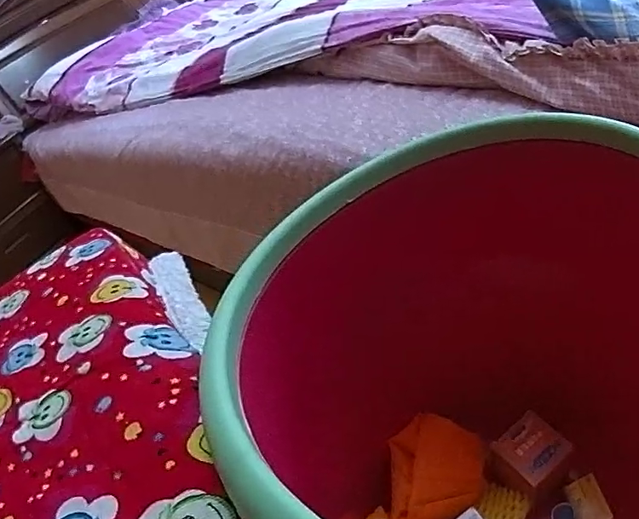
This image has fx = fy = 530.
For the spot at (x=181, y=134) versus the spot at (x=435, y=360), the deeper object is the spot at (x=181, y=134).
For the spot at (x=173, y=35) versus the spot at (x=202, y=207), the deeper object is the spot at (x=173, y=35).
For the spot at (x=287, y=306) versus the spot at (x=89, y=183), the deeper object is the spot at (x=89, y=183).
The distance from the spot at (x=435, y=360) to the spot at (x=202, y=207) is 69.2 cm.
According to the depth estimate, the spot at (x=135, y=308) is 28.0 cm from the camera.
